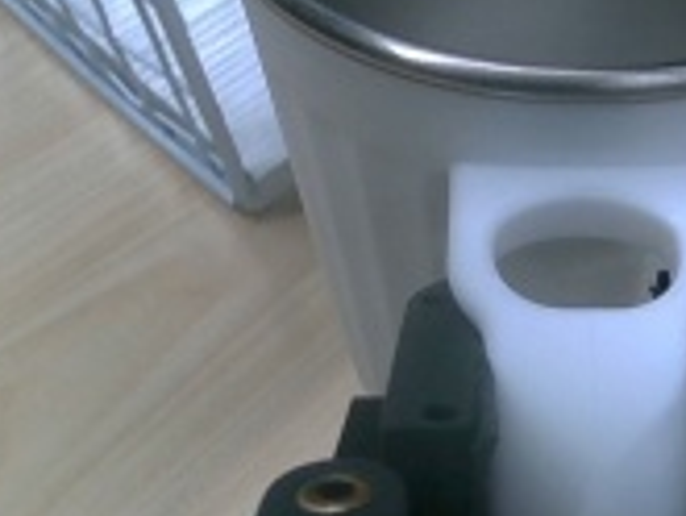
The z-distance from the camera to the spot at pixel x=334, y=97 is 3.9 inches.
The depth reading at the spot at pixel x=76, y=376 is 9.0 inches.
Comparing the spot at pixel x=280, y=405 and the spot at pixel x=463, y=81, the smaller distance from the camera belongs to the spot at pixel x=463, y=81.
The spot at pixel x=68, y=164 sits 10.7 inches from the camera.
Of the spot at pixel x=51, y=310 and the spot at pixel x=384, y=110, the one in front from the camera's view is the spot at pixel x=384, y=110.
